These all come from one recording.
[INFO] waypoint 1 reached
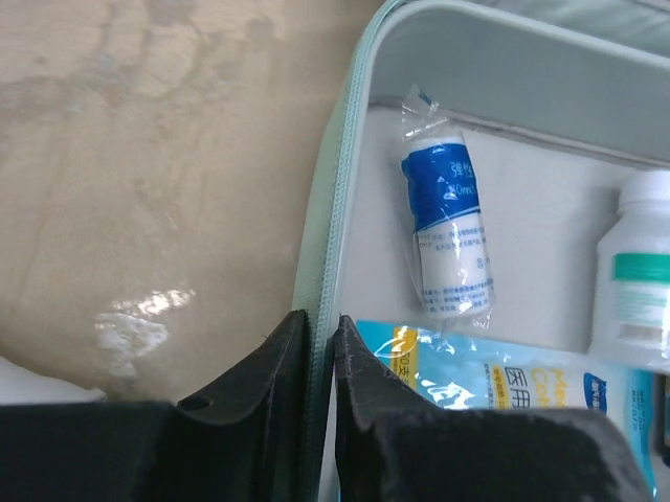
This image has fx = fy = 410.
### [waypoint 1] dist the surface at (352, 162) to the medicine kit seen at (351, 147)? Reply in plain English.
From the surface at (352, 162) to the medicine kit seen at (351, 147) it is 0.5 centimetres.

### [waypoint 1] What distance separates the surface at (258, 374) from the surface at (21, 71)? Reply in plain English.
In the real scene, the surface at (258, 374) and the surface at (21, 71) are separated by 20.2 centimetres, point to point.

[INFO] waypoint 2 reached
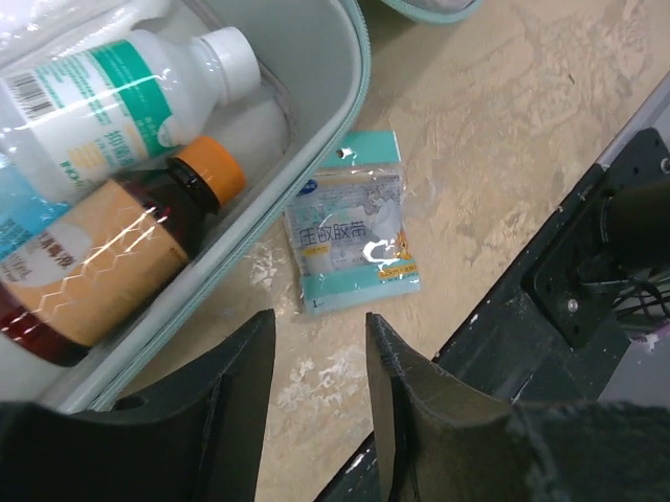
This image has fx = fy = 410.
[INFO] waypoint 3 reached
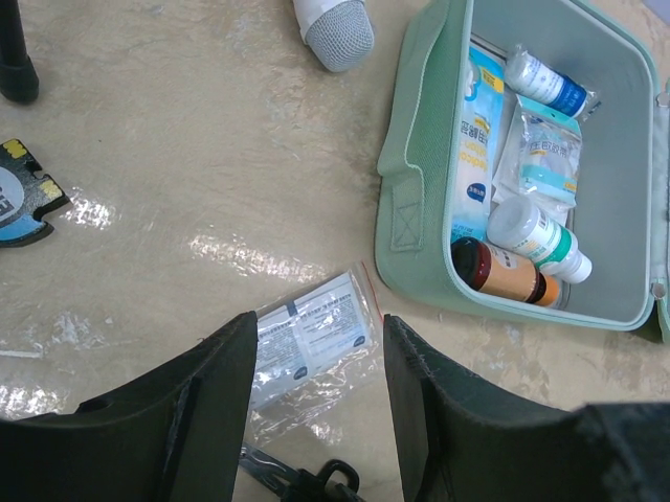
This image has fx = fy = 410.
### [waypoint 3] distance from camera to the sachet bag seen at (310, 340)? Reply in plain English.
By my estimate, the sachet bag seen at (310, 340) is 27.6 centimetres from the camera.

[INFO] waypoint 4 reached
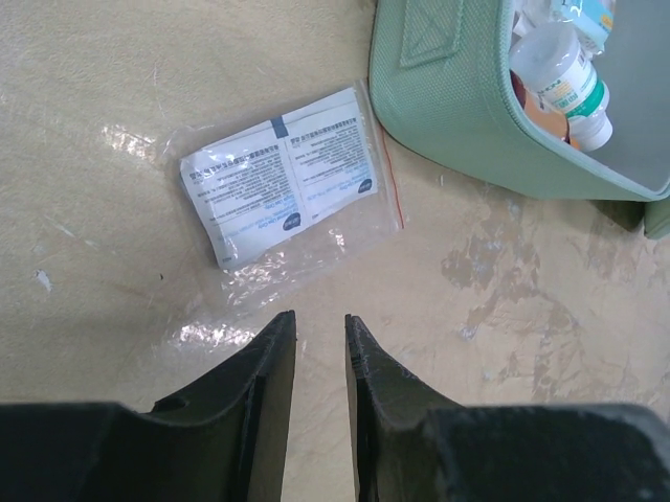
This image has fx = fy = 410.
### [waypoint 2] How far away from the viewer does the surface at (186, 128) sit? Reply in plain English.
The surface at (186, 128) lies at roughly 16.5 centimetres from the camera.

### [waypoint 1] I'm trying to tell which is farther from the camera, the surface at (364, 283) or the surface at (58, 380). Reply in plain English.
Between the surface at (364, 283) and the surface at (58, 380), the object deeper in the scene is the surface at (364, 283).

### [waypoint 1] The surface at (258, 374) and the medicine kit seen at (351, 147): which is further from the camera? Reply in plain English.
Ranking the surface at (258, 374) and the medicine kit seen at (351, 147) by depth, the farther comes out as the medicine kit seen at (351, 147).

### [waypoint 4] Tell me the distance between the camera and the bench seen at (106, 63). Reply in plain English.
The distance between the lens and the bench seen at (106, 63) is 15.0 centimetres.

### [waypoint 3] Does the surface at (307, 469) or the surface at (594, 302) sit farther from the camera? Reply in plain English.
Given the surface at (307, 469) and the surface at (594, 302), the farther one from the lens is the surface at (594, 302).

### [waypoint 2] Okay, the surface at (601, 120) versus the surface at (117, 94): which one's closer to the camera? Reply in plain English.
Between the surface at (601, 120) and the surface at (117, 94), the lens is nearest to the surface at (117, 94).

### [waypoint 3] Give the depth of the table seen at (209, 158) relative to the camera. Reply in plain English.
Along the camera's viewing axis, the table seen at (209, 158) is 26.6 centimetres out.

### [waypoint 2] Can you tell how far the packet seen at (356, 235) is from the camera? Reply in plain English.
The photo places the packet seen at (356, 235) at a depth of 22.4 centimetres.

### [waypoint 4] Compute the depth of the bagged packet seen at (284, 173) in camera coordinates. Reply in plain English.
Looking through the camera, the bagged packet seen at (284, 173) is about 18.7 centimetres away.

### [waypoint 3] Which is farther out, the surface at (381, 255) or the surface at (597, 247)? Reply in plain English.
Out of the surface at (381, 255) and the surface at (597, 247), the one further from the camera is the surface at (597, 247).

